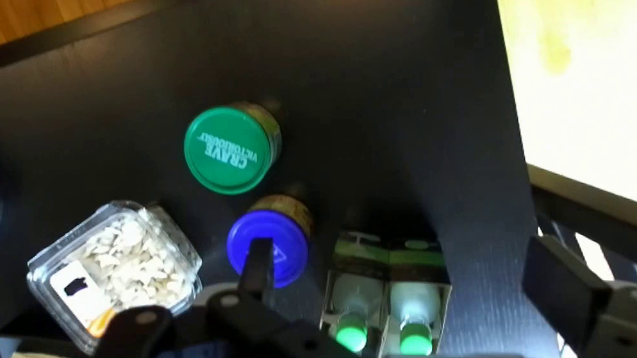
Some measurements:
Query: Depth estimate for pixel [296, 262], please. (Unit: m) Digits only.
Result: 0.48
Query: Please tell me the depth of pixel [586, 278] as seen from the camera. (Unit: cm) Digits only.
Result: 13
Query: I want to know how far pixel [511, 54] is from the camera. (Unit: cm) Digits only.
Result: 112
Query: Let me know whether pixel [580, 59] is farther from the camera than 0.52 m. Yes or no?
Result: yes
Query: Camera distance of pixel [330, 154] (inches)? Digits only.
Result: 20
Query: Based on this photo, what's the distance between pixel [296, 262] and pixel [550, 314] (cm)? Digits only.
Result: 35
